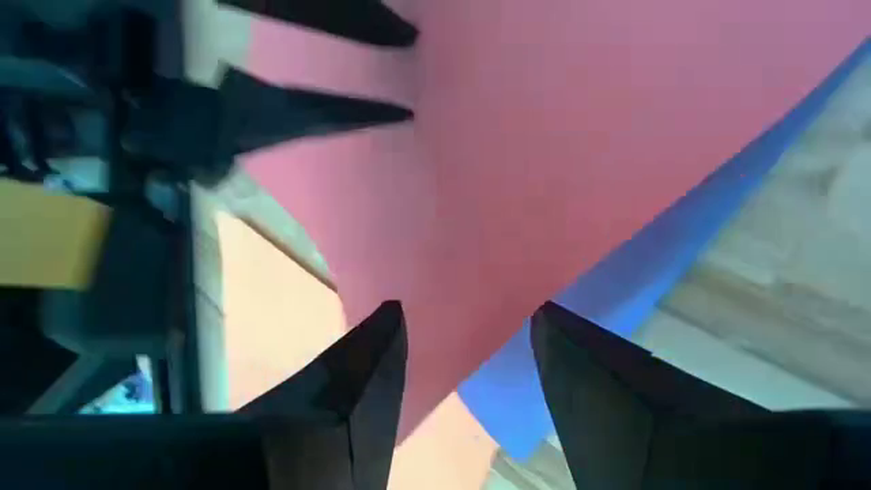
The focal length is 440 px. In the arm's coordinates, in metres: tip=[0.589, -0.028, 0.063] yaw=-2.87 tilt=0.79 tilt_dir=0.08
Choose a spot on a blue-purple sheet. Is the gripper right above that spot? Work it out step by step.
Blue-purple sheet: pixel (640, 272)
Going straight down, the gripper lands at: (585, 276)
Gap right in the image ≈ 0.017 m
Gap up in the image ≈ 0.005 m
Image right, in the arm's axes = (cos(yaw), sin(yaw)) = (cos(-2.87), sin(-2.87)) = (-0.963, -0.268)
Image up, in the arm's axes = (-sin(yaw), cos(yaw)) = (0.268, -0.963)
Move = gap right * image right + gap up * image up = 0.017 * (-0.963, -0.268) + 0.005 * (0.268, -0.963) = (-0.015, -0.009) m
New position = tip + move = (0.589, -0.028) + (-0.015, -0.009) = (0.574, -0.037) m
Distance to move = sqrt((-0.015)^2 + (-0.009)^2) = 0.017 m
Lined up (within 0.02 m)? 0.017 < 0.02, so yes
